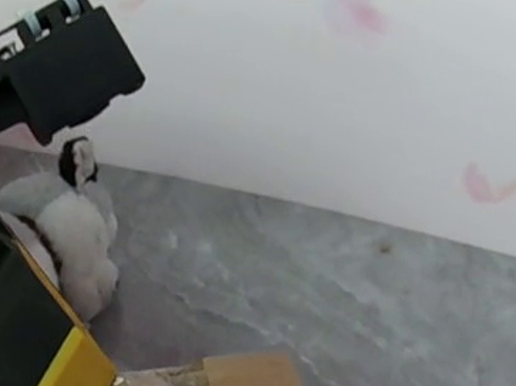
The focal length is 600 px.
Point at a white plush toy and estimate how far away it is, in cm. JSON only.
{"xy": [74, 224], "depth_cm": 42.3}
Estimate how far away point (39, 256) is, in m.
0.396
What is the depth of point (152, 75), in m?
0.549
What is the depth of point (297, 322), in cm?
46.8
